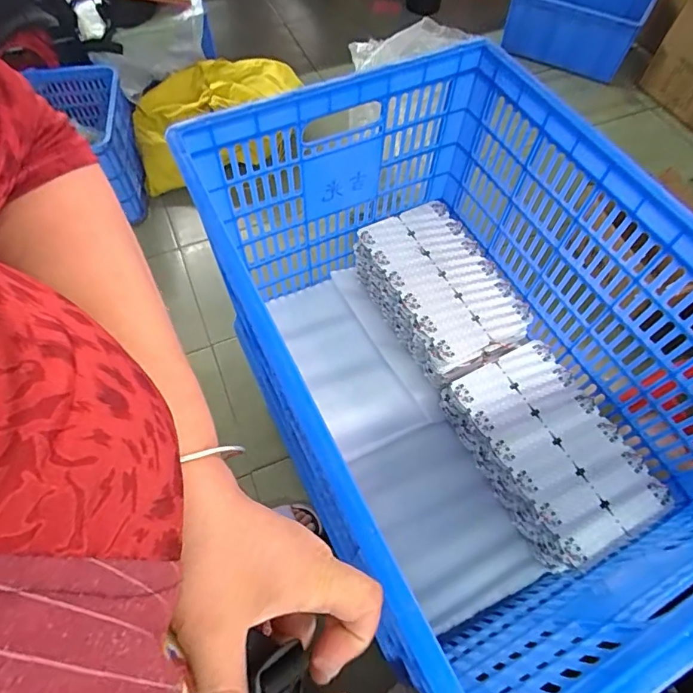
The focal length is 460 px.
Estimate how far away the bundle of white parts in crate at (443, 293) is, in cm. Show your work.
Opposite edges: (385, 218), (491, 361)
True span: about 32.7 cm
Span in pixels = sqrt((491 - 385)^2 + (361 - 218)^2) = 178 px
Depth = focal length * true span / span in pixels = 460 * 32.7 / 178 = 84.5 cm
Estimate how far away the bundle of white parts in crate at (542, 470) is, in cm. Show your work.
Opposite edges: (495, 360), (616, 545)
True span: about 34.7 cm
Span in pixels = sqrt((616 - 495)^2 + (545 - 360)^2) = 221 px
Depth = focal length * true span / span in pixels = 460 * 34.7 / 221 = 72.2 cm
